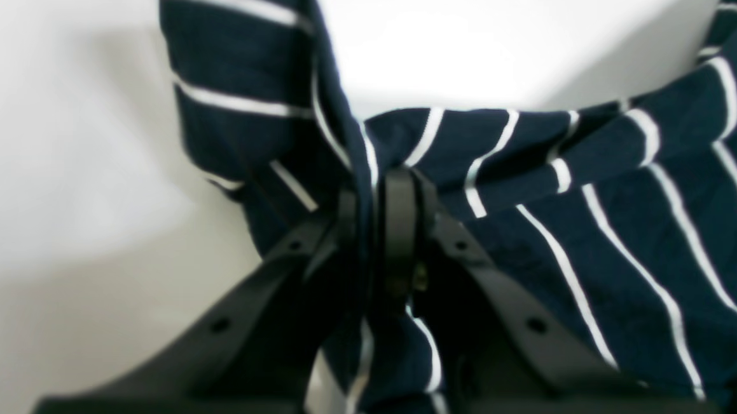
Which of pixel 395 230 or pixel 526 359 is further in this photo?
pixel 395 230

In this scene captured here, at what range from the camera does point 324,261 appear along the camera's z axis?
8.4cm

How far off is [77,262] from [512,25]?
0.662 feet

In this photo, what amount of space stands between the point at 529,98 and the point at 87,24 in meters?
0.183

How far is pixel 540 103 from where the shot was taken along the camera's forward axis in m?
0.136

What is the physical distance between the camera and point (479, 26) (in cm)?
13.5

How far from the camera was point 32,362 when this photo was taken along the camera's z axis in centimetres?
14.9

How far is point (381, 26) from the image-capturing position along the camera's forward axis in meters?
0.139

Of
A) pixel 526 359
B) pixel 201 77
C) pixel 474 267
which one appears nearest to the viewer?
pixel 526 359

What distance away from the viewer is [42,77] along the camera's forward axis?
148 millimetres

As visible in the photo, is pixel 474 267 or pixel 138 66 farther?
pixel 138 66

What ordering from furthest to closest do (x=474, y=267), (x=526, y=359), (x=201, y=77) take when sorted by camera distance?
(x=201, y=77), (x=474, y=267), (x=526, y=359)

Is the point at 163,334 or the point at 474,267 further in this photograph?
the point at 163,334

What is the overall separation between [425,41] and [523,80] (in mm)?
42

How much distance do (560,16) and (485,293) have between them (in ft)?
0.411

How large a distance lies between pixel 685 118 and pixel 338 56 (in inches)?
5.84

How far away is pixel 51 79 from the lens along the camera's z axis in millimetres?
148

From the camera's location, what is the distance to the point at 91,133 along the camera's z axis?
14.6cm

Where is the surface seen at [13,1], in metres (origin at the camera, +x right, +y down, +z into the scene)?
(-0.149, -0.086, 0.149)

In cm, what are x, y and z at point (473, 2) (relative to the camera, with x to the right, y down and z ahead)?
(4.1, -8.0, 13.4)

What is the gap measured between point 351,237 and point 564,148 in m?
0.099

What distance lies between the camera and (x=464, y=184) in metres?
0.133

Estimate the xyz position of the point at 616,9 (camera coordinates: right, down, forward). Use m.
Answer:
(0.102, -0.082, 0.137)
